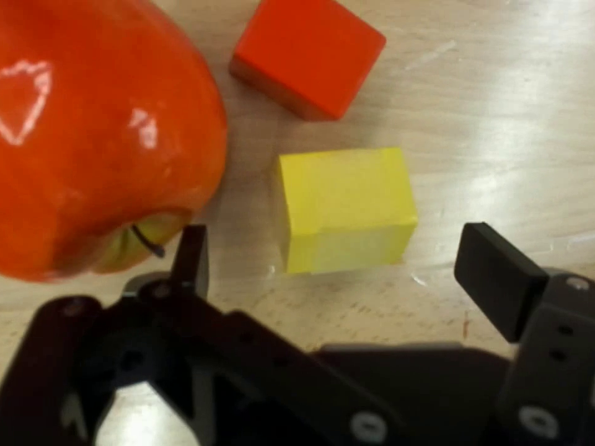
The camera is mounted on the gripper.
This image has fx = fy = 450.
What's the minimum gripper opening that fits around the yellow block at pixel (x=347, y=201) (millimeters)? I'd say 41 millimeters.
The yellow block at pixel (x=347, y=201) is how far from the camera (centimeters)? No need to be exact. The depth is 14 centimeters.
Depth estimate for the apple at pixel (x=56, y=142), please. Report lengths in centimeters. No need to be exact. 9 centimeters, roughly.
